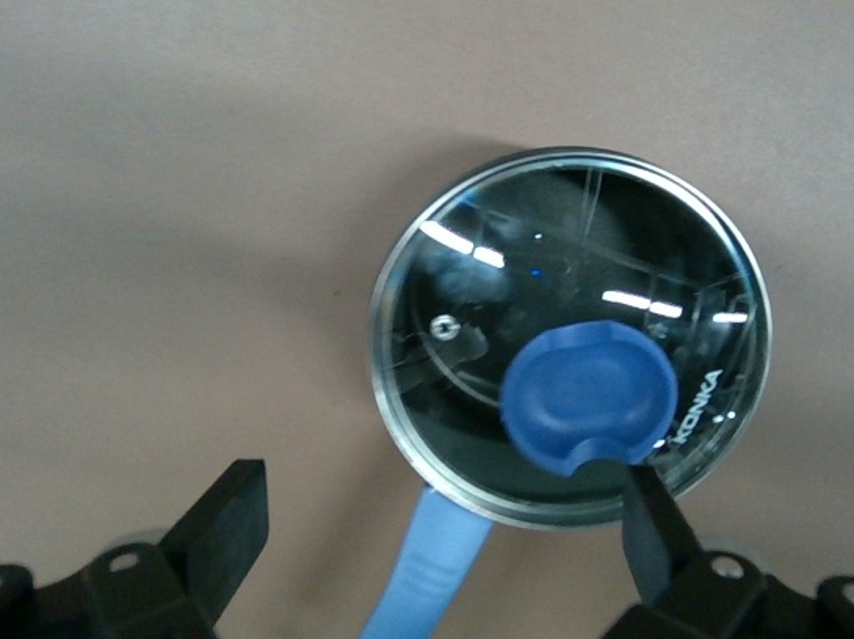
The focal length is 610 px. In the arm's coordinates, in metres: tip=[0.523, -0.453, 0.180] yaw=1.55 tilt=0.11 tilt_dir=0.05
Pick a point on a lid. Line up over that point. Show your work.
Lid: pixel (553, 238)
Where the gripper would land: (463, 313)
Gap right in the image ~ 0.047 m
Gap up in the image ~ 0.048 m
Image right, in the arm's axes = (cos(yaw), sin(yaw)) = (cos(1.55), sin(1.55)) = (0.021, 1.000)
Image up, in the arm's axes = (-sin(yaw), cos(yaw)) = (-1.000, 0.021)
Move = gap right * image right + gap up * image up = 0.047 * (0.021, 1.000) + 0.048 * (-1.000, 0.021) = (-0.047, 0.048) m
New position = tip + move = (0.523, -0.453) + (-0.047, 0.048) = (0.476, -0.405) m
Distance to move = sqrt((-0.047)**2 + 0.048**2) = 0.067 m
Already lined up (within 0.02 m)? 0.067 >= 0.02, so no
